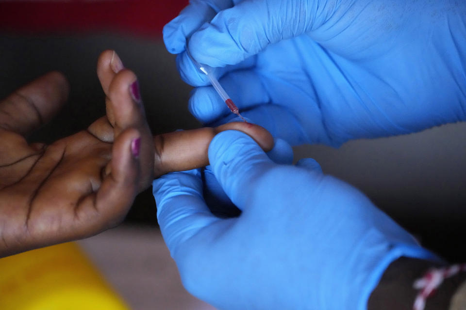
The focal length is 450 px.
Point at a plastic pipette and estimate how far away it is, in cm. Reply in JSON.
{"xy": [215, 85], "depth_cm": 18.0}
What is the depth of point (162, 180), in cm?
17.0
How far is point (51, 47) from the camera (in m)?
0.231
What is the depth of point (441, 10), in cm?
17.7
